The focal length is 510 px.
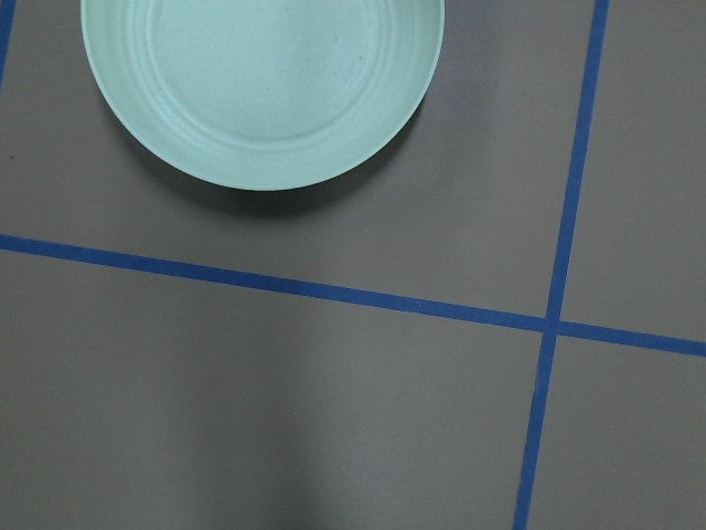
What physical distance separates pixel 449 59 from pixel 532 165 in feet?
0.310

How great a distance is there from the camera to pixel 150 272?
349 millimetres

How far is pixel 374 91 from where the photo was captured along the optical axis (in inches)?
13.58

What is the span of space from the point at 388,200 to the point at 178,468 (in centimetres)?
23.6

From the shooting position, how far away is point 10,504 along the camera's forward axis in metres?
0.346

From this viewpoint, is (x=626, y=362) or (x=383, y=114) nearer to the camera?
(x=383, y=114)

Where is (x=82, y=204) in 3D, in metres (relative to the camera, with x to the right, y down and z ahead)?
(-0.185, -0.040, 0.347)

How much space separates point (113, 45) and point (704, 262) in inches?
16.95

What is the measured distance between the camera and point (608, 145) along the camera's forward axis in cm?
36.0

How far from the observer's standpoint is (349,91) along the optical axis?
0.348 m

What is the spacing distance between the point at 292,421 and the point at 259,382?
0.035 m

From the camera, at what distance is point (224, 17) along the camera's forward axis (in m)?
0.346

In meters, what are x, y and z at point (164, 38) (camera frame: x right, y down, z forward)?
(-0.127, -0.152, 0.342)

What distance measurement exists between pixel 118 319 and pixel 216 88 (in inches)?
6.73

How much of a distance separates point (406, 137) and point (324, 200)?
72mm

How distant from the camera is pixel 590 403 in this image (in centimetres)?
36.0

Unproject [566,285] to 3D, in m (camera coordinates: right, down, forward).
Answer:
(0.151, 0.016, 0.360)

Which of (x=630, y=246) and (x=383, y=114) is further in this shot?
(x=630, y=246)

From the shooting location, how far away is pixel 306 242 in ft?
1.159

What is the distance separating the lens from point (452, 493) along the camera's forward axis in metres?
0.357
